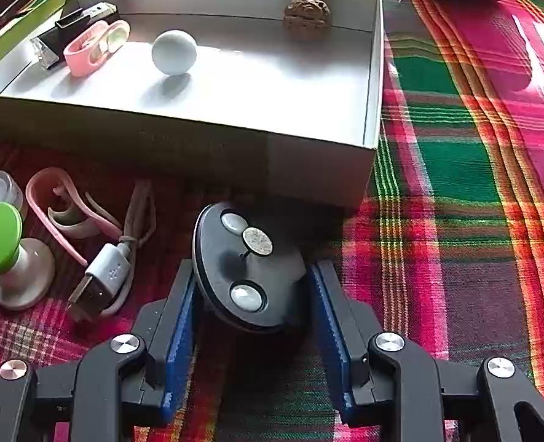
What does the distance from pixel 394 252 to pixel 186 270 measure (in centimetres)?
7.8

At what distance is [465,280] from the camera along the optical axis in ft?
0.43

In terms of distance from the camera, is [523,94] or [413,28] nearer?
[523,94]

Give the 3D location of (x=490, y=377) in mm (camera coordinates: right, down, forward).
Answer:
(48, 36, 69)

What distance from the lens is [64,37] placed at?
0.21m

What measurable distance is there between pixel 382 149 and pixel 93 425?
157mm

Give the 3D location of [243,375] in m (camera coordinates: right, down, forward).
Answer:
(-0.009, 0.051, 0.117)

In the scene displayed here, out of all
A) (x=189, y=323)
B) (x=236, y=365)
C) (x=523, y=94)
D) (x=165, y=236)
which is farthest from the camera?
(x=523, y=94)

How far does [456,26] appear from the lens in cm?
24.2

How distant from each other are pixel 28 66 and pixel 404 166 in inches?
10.23

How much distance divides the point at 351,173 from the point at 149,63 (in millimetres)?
152

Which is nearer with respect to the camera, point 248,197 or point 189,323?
point 189,323

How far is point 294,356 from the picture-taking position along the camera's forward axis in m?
0.12

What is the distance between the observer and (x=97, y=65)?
20.7cm

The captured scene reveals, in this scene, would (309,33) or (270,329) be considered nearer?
(270,329)

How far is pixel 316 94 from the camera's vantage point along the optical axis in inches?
7.46

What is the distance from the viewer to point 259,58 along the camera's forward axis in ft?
0.68

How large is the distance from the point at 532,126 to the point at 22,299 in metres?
0.27

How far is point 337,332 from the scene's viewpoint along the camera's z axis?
0.09 metres

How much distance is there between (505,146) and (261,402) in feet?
0.55

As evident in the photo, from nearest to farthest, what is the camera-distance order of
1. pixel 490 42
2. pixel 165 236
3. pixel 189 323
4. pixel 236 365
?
pixel 189 323 → pixel 236 365 → pixel 165 236 → pixel 490 42

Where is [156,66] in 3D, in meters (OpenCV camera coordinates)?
(-0.066, -0.087, 0.195)

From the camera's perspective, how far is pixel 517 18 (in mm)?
263
